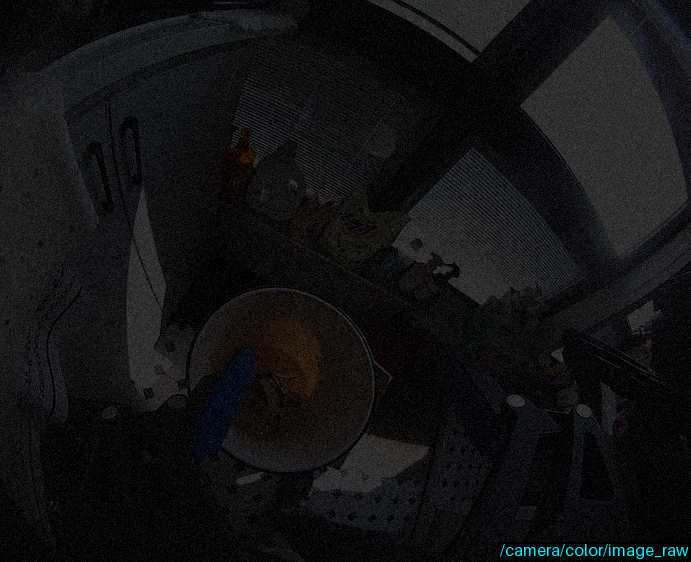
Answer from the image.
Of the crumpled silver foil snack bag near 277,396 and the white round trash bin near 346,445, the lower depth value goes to the white round trash bin.
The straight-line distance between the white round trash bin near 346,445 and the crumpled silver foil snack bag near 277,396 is 22.0 centimeters.
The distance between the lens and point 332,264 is 81.6 centimeters.
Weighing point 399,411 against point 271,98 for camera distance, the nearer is point 271,98.
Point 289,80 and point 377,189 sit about 39.1 centimeters from each other.
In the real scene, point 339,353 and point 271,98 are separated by 63.3 centimeters, point to point.
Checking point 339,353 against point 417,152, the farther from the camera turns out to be point 417,152.
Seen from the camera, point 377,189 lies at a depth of 72.3 centimeters.
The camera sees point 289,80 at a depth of 51.5 centimeters.
